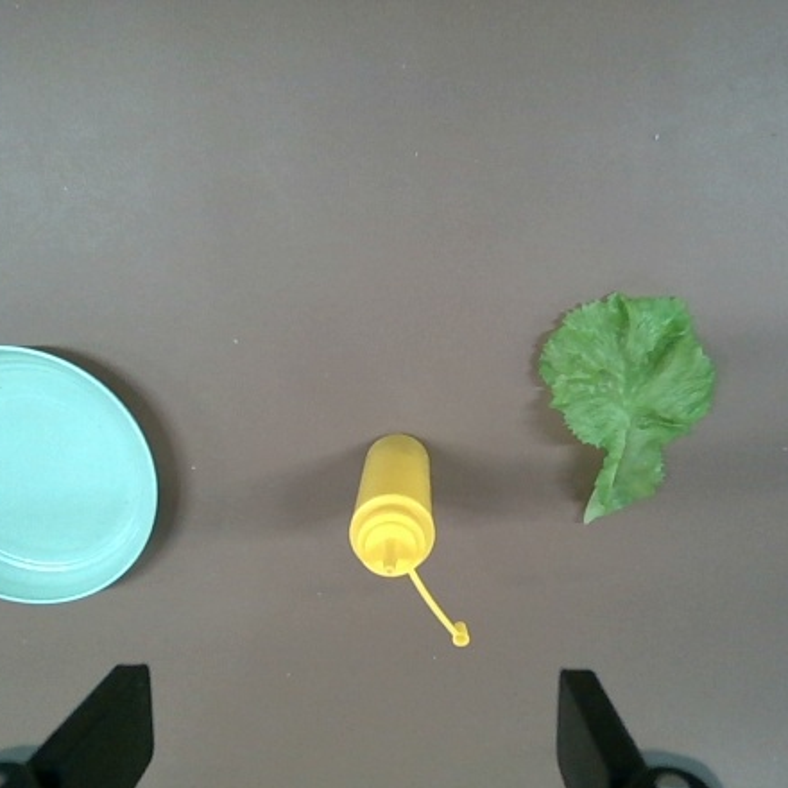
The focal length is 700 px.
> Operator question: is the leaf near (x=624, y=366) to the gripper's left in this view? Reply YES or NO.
NO
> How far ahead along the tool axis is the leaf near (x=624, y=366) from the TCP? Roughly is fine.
33 cm
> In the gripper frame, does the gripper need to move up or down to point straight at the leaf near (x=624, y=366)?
up
